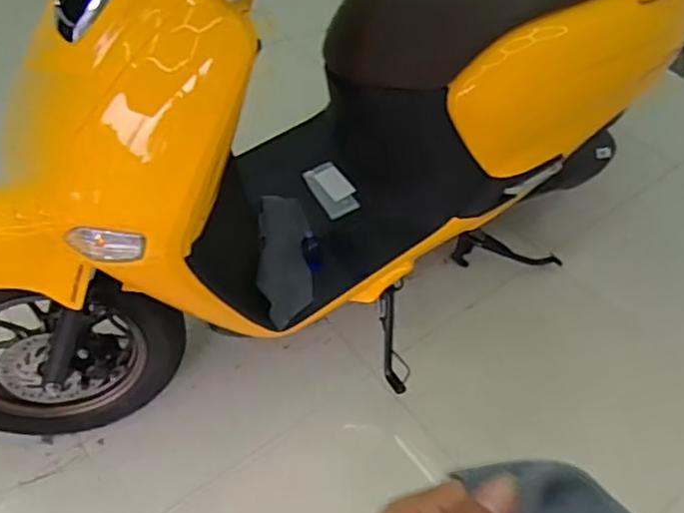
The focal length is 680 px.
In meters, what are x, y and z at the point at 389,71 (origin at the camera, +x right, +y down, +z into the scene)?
(0.081, -0.311, 1.144)

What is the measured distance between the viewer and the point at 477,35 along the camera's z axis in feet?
3.898

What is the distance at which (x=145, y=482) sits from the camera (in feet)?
4.593

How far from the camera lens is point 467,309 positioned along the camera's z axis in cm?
160.0

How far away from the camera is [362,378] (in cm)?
151.2

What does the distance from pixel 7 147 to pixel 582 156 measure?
1155mm

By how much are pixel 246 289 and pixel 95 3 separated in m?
0.532

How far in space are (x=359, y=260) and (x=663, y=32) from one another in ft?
2.361

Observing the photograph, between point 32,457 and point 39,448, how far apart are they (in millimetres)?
21

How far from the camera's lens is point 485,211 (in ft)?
4.375

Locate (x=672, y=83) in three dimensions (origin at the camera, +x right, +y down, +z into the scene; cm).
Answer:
(105.8, -55.4, 218.2)

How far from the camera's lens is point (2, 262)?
1.078 meters

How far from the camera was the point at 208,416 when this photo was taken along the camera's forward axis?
146.5 centimetres

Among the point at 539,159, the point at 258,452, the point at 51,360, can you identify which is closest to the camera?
the point at 51,360

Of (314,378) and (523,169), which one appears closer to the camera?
(523,169)

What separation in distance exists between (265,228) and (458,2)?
0.515m

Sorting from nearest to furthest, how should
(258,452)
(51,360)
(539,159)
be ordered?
(51,360) < (539,159) < (258,452)

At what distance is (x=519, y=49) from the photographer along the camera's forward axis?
1.225 metres

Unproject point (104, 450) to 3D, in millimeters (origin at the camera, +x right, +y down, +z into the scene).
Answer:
(-480, 393, 1373)

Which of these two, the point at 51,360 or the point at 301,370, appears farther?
the point at 301,370

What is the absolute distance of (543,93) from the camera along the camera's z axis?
4.127 ft

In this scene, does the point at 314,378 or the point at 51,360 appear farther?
the point at 314,378

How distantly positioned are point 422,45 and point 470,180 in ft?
0.968
